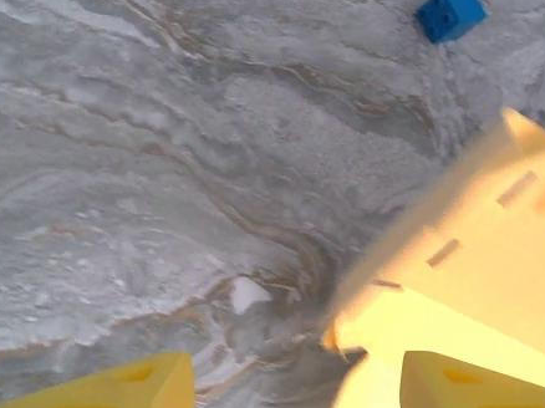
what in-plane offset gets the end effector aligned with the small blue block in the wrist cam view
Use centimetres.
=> Right 12.2cm, then up 3.8cm
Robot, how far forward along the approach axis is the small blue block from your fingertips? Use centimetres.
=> 33.5cm
